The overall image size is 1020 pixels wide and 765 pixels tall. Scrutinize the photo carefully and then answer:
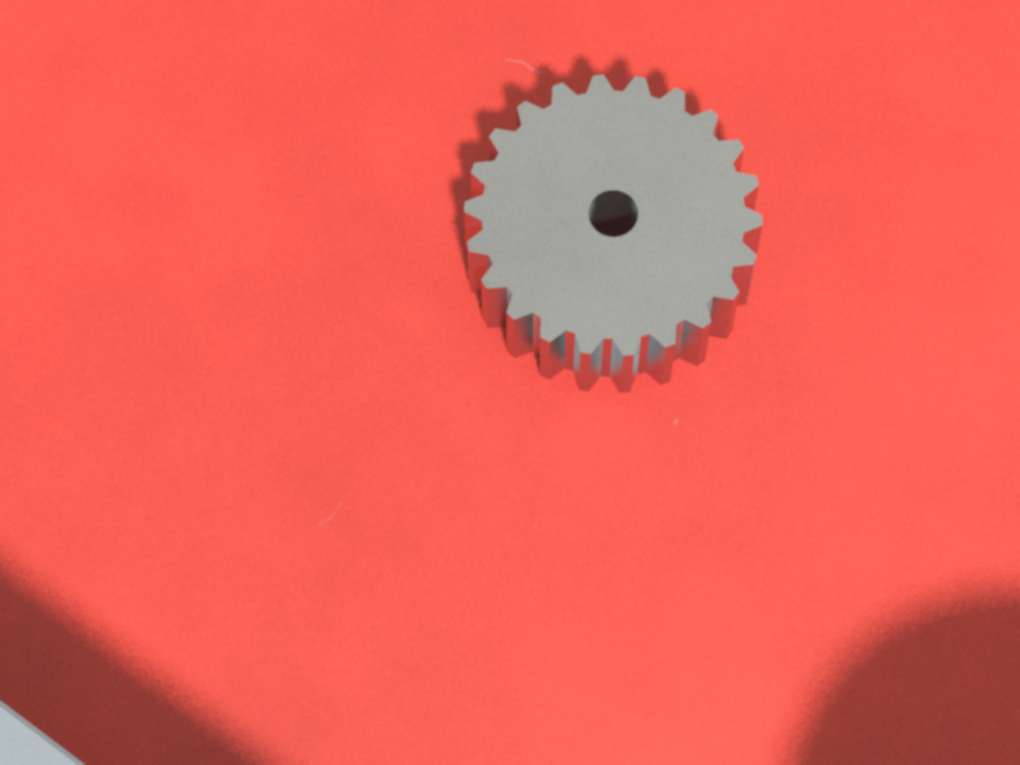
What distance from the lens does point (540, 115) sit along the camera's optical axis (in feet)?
2.134

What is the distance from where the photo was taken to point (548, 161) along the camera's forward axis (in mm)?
648

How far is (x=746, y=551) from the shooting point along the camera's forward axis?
650 millimetres

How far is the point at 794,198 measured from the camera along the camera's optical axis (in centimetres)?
67.0

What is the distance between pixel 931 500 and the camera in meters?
0.653

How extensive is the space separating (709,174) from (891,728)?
102 mm

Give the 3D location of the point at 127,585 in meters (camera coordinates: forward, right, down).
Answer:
(0.649, -0.067, 0.036)

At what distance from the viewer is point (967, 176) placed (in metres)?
0.671

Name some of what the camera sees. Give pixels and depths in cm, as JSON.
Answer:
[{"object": "gear", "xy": [631, 193], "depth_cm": 64.6}]

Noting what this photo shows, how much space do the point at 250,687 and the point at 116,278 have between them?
0.080 meters

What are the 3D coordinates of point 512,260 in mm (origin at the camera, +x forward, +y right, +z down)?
(643, 0, -21)

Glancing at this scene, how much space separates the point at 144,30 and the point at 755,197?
0.119m

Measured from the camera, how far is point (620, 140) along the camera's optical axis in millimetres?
649

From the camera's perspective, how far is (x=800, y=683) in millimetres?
643
